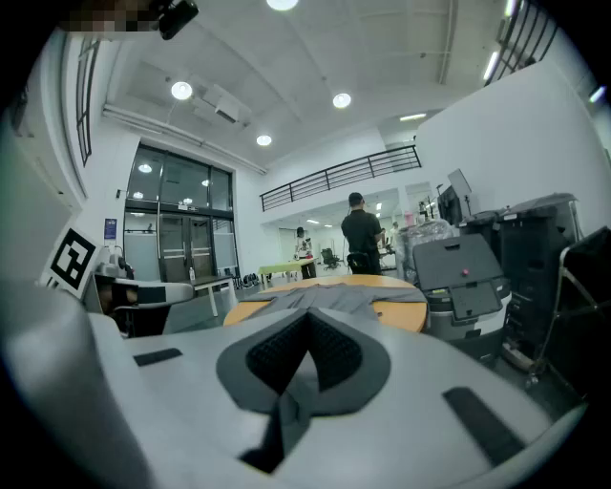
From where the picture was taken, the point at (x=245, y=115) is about 3509 mm away.
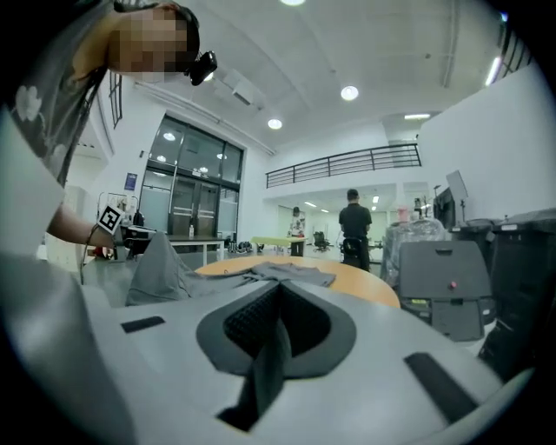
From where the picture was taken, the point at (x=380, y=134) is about 3456 mm away.
